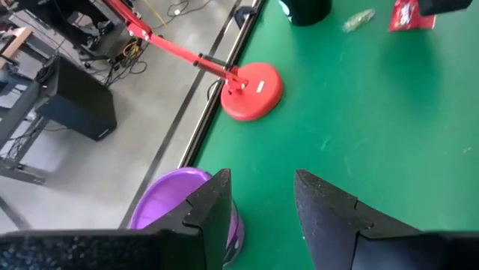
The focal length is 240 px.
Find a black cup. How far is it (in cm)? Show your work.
Pixel: (300, 15)
Edge pixels: (284, 13), (328, 13)
Span in pixels = 328 - 284 = 44 px
Real span: about 10.4 cm
Depth = focal length * real span / span in pixels = 240 * 10.4 / 44 = 56.7 cm
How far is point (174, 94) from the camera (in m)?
2.117
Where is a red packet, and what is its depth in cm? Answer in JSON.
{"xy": [408, 19], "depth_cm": 46.8}
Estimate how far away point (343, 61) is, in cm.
49.6
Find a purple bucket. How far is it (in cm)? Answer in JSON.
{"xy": [168, 191], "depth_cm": 40.2}
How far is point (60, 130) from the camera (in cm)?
273.7
